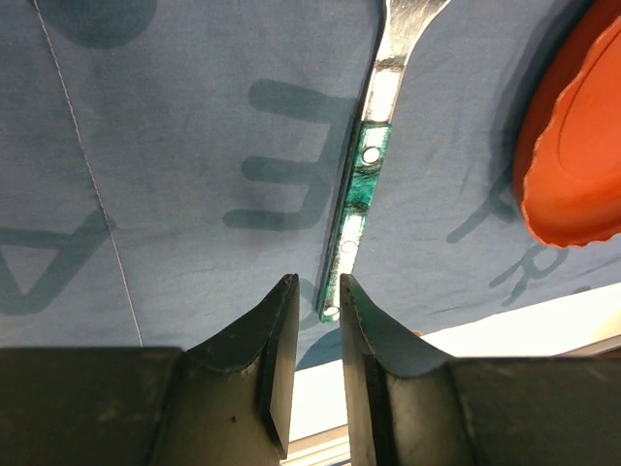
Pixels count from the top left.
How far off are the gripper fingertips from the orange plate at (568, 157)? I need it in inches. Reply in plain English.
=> Looks like 5.6 in.
